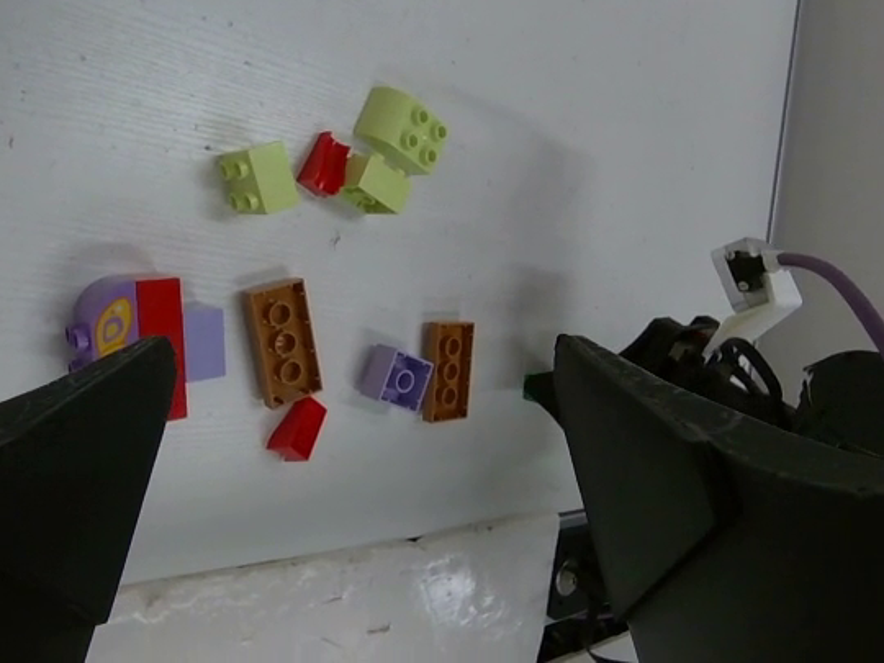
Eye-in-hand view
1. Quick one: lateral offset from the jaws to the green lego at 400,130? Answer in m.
Right 0.015 m
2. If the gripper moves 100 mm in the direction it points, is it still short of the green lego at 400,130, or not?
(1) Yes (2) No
1
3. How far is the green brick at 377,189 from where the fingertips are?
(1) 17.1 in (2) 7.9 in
2
